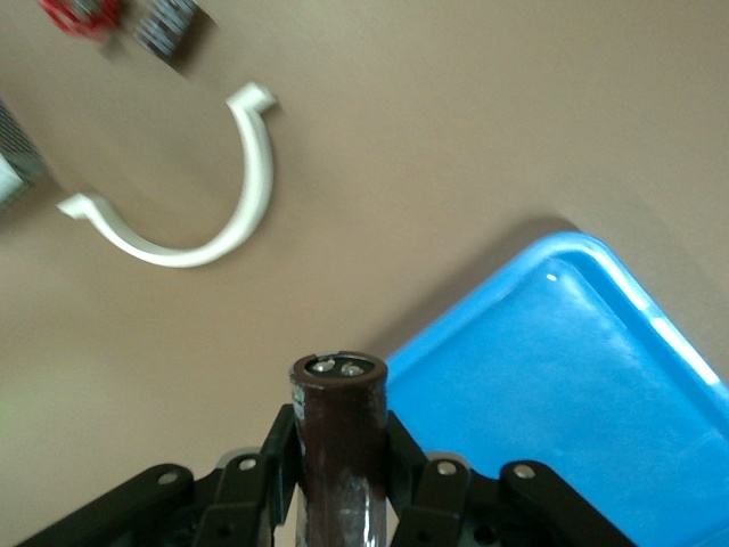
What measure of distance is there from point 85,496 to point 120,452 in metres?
0.079

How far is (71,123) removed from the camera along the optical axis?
0.366 metres

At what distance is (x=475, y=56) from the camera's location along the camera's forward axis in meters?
0.308

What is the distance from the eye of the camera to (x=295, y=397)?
0.126 m

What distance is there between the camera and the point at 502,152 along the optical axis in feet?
1.055

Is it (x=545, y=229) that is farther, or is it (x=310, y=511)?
(x=545, y=229)

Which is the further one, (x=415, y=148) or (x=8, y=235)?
(x=8, y=235)

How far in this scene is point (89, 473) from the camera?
464mm

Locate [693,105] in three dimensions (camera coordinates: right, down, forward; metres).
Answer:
(0.220, -0.117, 0.296)

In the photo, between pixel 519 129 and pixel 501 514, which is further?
pixel 519 129

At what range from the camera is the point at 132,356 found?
417 millimetres

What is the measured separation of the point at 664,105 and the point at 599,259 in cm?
11.4

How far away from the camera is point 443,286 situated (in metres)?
0.354

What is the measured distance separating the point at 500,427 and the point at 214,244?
28.2 centimetres

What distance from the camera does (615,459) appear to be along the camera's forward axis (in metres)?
0.370

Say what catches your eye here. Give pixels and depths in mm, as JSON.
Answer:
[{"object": "capacitor", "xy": [337, 439], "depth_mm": 122}]

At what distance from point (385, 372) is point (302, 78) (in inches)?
10.69

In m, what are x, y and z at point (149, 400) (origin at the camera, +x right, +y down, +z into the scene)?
(-0.213, 0.119, 0.428)
